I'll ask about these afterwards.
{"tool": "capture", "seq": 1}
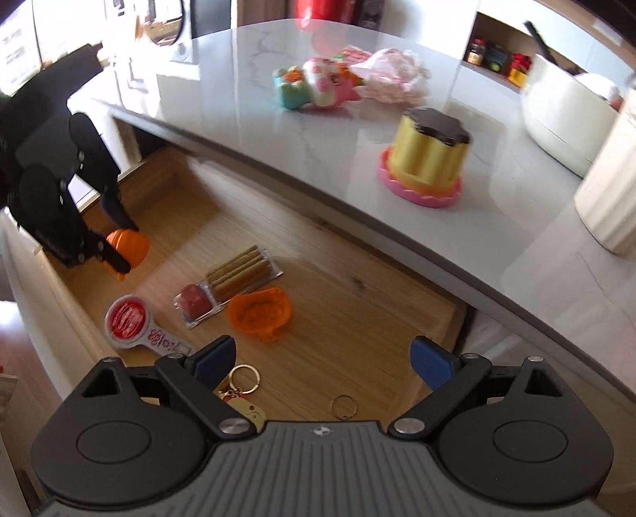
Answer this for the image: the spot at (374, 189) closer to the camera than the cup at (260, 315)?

yes

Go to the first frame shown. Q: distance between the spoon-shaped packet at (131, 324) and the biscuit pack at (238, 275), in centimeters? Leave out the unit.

13.1

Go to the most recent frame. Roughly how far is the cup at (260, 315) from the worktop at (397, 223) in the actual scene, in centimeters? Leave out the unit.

19.0

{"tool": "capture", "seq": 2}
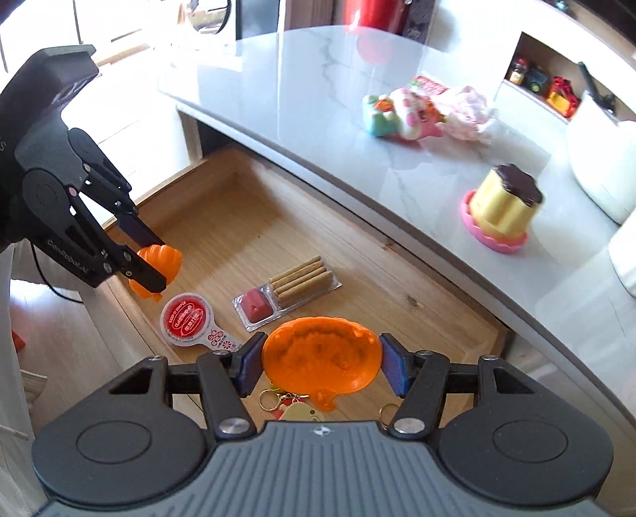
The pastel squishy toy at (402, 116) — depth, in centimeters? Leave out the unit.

21.4

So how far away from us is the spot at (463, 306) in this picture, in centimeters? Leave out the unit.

28.0

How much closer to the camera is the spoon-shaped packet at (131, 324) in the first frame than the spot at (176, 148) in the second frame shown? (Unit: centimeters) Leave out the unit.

9.3

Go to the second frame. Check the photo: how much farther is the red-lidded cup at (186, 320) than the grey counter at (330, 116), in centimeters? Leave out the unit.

3.9

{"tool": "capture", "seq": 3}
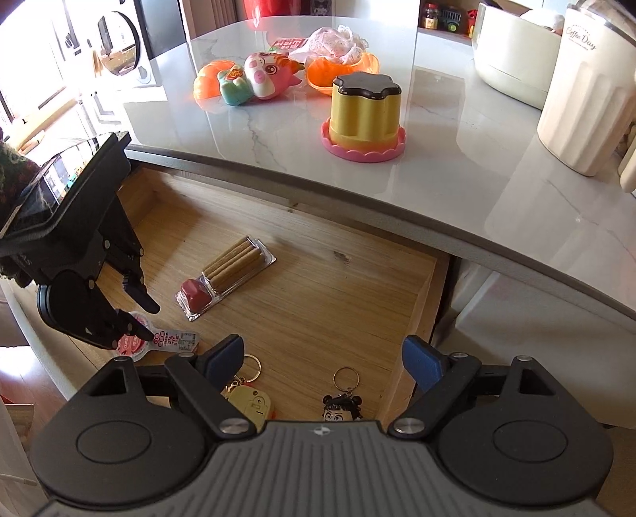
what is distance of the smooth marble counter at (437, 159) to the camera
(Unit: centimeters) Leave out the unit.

17.6

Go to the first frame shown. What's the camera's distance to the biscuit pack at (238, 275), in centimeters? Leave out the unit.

30.7

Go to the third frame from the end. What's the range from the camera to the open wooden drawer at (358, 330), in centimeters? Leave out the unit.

30.8

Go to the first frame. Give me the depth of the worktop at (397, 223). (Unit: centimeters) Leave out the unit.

15.7

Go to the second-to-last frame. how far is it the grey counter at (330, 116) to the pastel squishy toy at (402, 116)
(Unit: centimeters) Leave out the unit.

7.1

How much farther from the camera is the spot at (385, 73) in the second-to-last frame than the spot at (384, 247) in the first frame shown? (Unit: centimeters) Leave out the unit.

17.8

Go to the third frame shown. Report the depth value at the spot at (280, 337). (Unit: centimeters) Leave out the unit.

29.8

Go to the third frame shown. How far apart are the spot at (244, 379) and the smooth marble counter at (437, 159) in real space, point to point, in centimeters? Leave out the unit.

25.7

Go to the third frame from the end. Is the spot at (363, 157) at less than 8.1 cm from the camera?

no

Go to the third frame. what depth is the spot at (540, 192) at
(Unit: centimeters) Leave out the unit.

16.1

